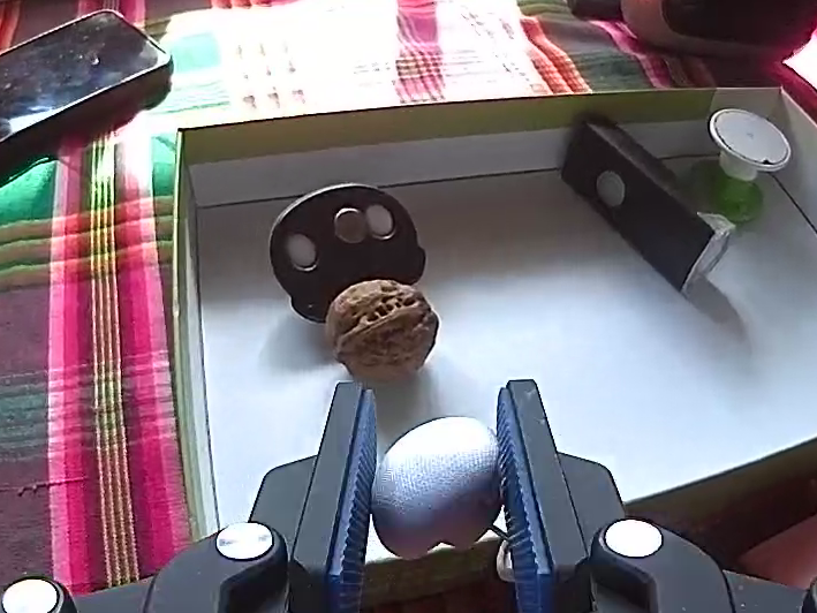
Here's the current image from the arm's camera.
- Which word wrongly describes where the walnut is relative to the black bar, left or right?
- right
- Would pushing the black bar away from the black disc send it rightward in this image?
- yes
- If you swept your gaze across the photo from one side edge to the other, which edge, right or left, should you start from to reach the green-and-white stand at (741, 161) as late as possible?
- left
